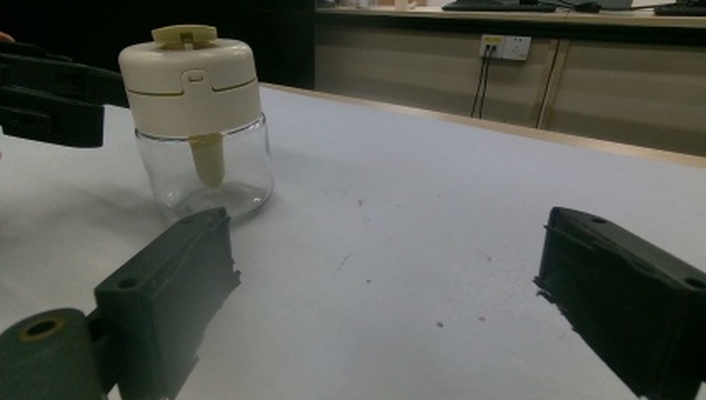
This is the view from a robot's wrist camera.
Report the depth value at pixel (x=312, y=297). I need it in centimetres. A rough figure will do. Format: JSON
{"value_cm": 20}
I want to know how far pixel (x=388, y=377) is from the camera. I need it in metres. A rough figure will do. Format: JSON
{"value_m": 0.15}
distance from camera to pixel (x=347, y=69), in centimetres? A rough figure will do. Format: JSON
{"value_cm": 171}
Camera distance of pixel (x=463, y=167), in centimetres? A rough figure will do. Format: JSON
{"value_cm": 34}
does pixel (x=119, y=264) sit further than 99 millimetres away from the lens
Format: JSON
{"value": true}
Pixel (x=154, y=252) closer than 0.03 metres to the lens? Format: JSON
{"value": false}
